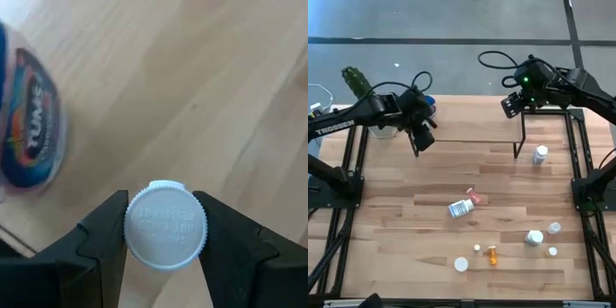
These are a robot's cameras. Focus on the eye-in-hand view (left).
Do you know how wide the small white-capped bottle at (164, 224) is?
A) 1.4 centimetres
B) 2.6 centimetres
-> B
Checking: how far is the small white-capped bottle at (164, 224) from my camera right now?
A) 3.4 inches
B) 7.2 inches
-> A
